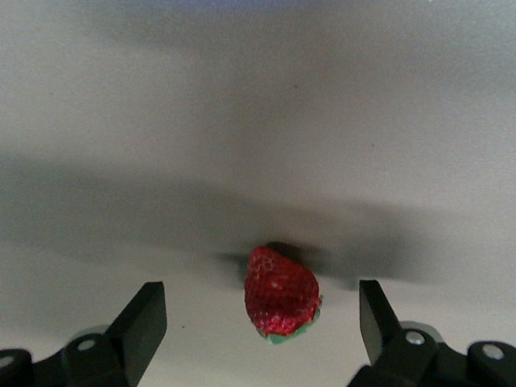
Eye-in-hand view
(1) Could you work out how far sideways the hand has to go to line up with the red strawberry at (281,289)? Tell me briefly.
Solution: 8 millimeters to the right.
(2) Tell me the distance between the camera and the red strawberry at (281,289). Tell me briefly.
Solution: It's about 147 millimeters away.
